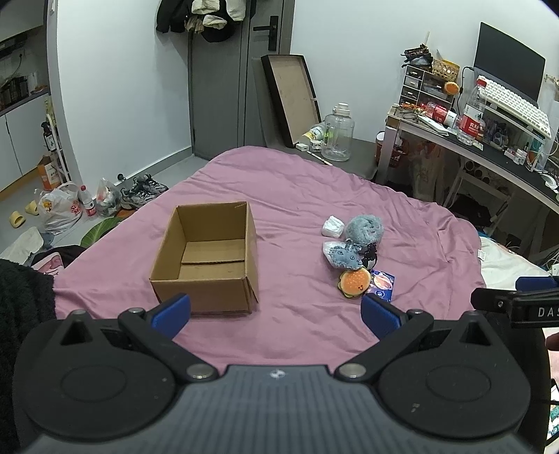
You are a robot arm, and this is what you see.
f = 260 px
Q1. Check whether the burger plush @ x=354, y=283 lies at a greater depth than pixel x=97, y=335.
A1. Yes.

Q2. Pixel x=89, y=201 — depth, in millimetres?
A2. ~1214 millimetres.

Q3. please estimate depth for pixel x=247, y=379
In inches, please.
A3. ~2.2 inches.

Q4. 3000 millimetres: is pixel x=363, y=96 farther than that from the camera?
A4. No.

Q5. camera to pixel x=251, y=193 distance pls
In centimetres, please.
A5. ~70.7 centimetres.

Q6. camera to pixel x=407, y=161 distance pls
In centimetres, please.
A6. ~103.9 centimetres.

